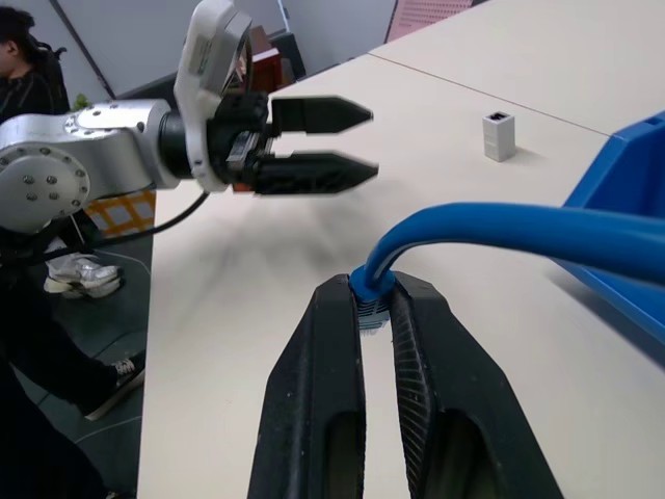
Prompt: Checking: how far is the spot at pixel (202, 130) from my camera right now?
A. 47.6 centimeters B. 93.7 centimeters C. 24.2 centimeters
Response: C.

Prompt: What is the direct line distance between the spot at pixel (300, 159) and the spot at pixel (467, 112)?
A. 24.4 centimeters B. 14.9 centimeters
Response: A.

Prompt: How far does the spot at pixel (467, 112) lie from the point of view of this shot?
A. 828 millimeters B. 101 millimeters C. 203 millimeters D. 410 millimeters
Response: D.

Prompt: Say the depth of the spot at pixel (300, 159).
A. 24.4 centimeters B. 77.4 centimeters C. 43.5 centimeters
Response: A.

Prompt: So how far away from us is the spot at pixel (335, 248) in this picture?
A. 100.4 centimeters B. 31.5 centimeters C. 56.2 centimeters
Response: B.

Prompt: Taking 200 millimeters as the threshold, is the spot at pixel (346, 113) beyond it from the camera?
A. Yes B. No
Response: A.

